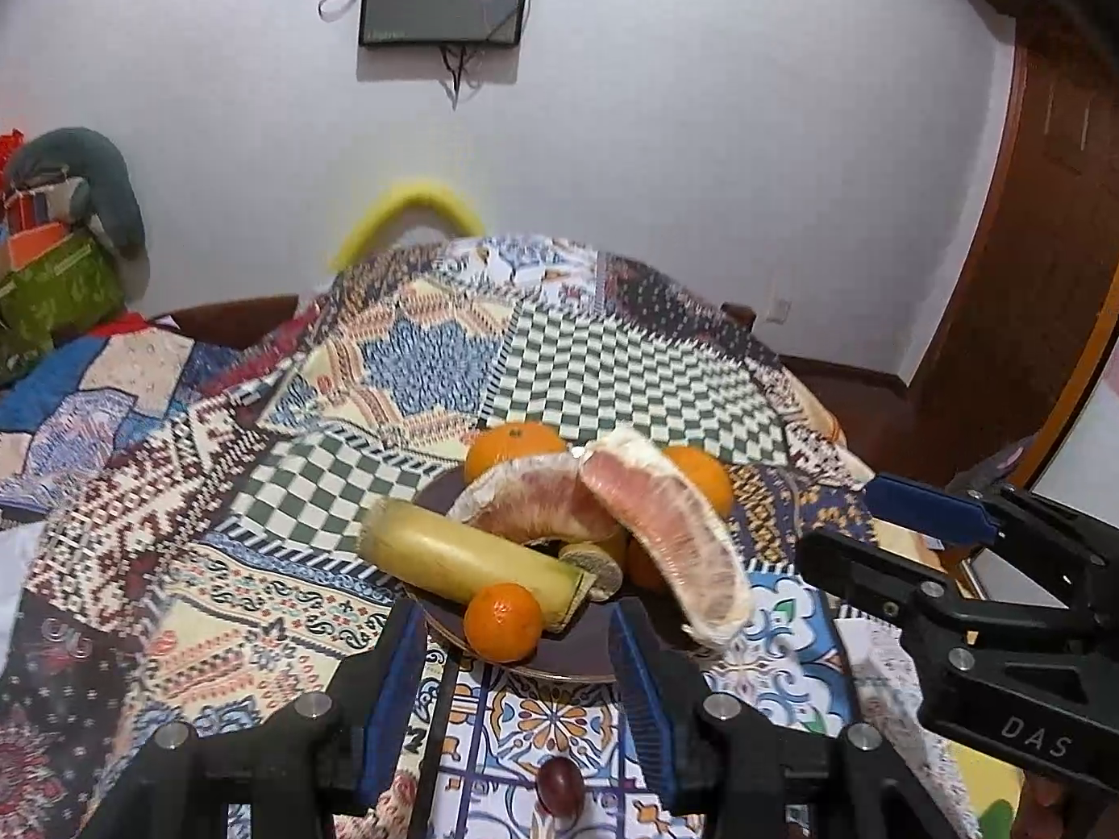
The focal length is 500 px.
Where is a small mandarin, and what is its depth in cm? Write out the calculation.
Position in the image: (503, 621)
Opposite edges: (463, 623), (543, 623)
Size in the image = 543 − 463 = 80 px
Real size ≈ 3.4 cm
Distance from the camera = focal length × real size / size in the image = 500 × 3.4 / 80 = 21.2 cm
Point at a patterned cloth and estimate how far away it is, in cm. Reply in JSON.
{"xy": [599, 370], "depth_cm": 45.2}
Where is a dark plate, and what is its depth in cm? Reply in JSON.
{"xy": [584, 650], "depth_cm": 22.6}
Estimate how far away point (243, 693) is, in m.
0.190
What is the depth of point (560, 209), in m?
1.259
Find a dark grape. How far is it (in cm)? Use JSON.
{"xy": [557, 783], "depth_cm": 17.6}
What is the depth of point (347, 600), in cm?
23.9
